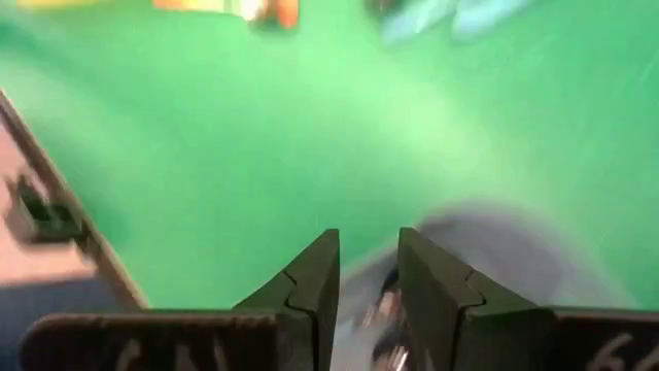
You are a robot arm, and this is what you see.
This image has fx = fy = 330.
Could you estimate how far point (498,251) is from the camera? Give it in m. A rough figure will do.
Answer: The camera is 0.25m from point (498,251).
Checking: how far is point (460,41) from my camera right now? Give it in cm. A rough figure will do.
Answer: That's 28cm.
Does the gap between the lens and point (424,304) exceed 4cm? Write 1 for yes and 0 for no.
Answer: 1
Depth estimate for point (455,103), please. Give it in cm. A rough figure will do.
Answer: 28cm, roughly.
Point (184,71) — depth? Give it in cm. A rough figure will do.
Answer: Somewhere near 35cm.
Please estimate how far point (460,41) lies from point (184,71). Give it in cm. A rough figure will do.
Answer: Looks like 27cm.
